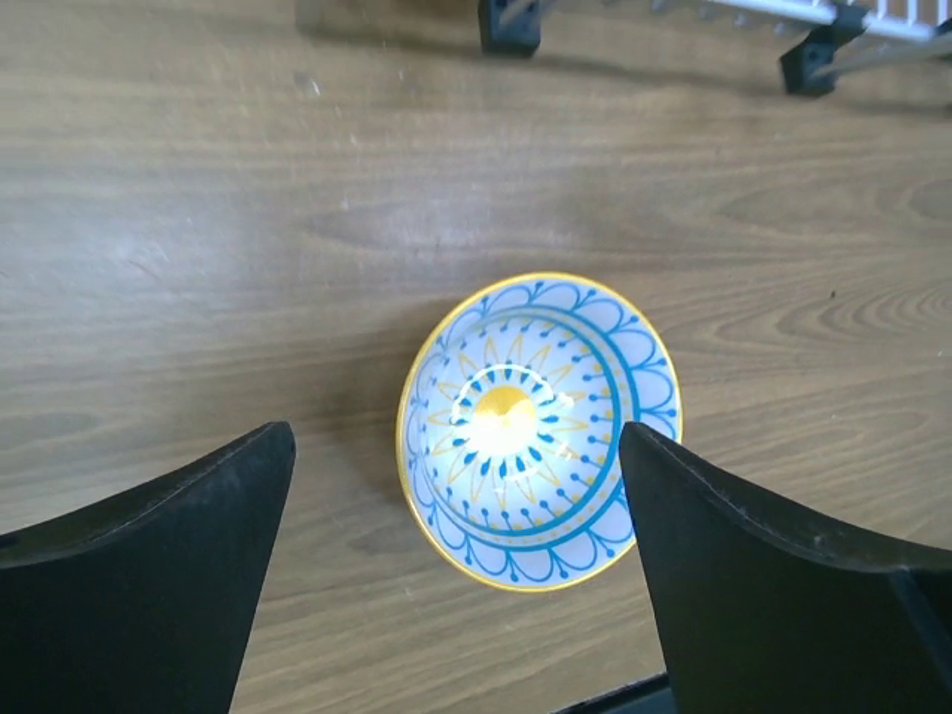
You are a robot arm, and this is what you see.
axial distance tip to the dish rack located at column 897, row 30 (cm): 19.9
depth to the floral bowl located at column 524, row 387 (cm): 26.3
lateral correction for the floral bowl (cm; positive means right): 2.6
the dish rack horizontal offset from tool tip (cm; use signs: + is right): 19.4
